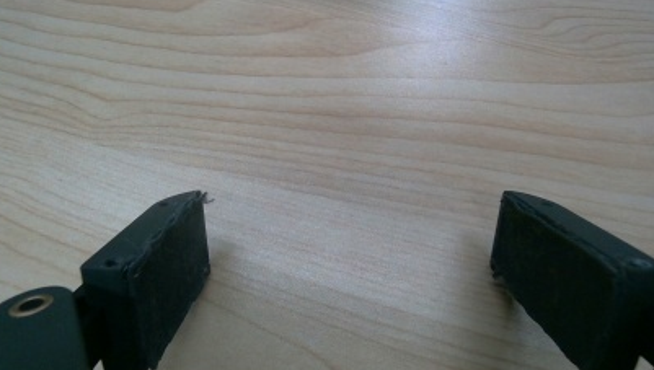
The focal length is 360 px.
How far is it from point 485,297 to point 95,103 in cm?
17.6

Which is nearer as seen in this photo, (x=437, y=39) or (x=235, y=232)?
(x=235, y=232)

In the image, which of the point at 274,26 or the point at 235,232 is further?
the point at 274,26

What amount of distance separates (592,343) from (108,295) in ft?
0.291

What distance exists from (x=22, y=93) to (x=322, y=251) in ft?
0.502

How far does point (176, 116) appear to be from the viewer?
5.97 inches

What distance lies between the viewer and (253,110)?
15.4 centimetres

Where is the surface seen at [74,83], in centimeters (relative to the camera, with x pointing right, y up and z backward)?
(-11.5, 4.6, -15.9)

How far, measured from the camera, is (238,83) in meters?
0.160

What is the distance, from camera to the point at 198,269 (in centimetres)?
9.0

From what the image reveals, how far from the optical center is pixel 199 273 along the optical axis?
0.298 ft

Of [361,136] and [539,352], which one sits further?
[361,136]

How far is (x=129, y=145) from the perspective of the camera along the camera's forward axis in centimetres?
14.4

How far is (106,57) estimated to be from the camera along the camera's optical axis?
0.166m

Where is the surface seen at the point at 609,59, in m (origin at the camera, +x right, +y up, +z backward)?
(0.136, 0.060, -0.172)

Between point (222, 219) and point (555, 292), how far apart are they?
0.343ft

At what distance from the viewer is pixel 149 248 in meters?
0.067

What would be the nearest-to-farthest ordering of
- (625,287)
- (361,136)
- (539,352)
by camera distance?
(625,287)
(539,352)
(361,136)

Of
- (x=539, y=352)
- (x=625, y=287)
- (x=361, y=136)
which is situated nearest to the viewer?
(x=625, y=287)

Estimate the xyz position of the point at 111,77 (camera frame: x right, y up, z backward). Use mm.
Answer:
(-99, 50, -161)

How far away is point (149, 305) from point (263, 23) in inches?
6.03

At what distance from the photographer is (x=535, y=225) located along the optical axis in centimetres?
8.1

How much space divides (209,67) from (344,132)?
7.2cm
